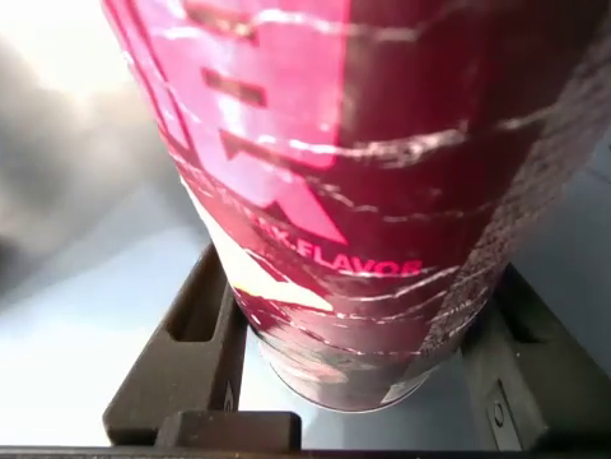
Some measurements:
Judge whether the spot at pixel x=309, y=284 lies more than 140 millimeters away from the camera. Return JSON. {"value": false}
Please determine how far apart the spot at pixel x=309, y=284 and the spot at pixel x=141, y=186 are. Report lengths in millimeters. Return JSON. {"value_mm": 194}
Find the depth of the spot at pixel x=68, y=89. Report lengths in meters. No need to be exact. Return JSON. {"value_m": 0.29}
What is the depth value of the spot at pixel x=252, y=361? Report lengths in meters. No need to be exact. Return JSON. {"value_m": 0.18}
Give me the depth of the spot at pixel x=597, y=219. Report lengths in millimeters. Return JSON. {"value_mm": 177}
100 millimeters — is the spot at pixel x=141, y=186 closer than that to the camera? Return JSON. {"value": false}
